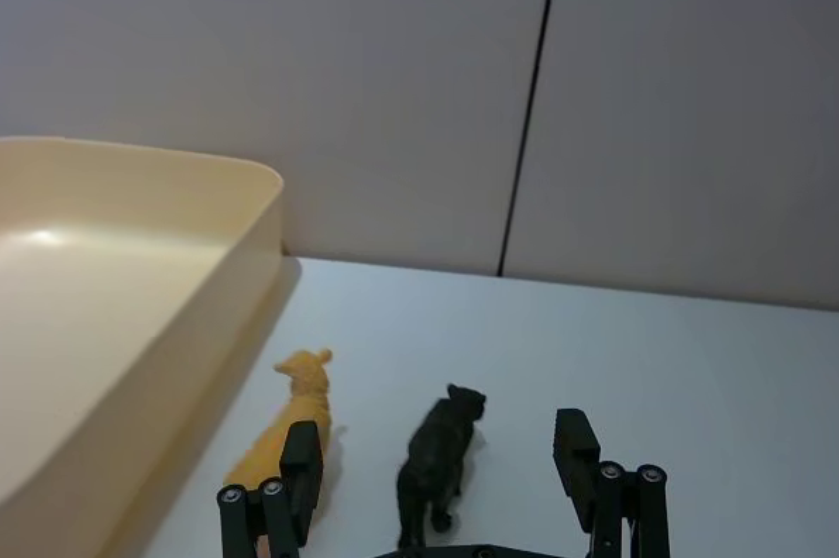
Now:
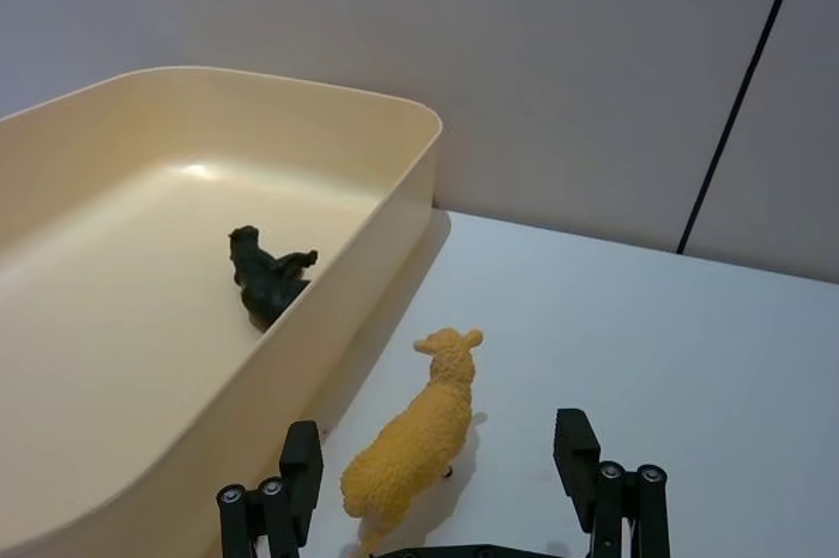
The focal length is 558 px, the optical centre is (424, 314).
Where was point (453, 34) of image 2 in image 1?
[285, 105]
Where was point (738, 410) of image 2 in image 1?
[547, 393]
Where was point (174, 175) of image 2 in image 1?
[18, 243]
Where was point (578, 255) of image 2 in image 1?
[415, 285]
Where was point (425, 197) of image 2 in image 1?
[274, 246]
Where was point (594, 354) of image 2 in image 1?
[432, 364]
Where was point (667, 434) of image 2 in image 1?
[494, 419]
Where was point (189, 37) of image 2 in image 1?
[27, 110]
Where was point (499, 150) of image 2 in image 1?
[337, 200]
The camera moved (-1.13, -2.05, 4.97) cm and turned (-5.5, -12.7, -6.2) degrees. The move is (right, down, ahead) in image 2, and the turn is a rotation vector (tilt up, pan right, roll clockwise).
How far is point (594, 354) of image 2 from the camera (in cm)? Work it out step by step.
Match in image 1: (432, 364)
Lens distortion: small
Without the rotation = (432, 364) rotated by (5.5, 12.7, 6.2) degrees = (555, 318)
Shift in x = 555 - 594 = -39 px
Pixels from centre = 555 - 424 = 131 px
Depth = (focal length * move right - pixels from centre * move ahead) / shift = (558 * (-1.13) - 131 * 4.97) / (-39) = (-630.54 - 651.07) / (-39) = -1281.61 / (-39) = 32.9 cm
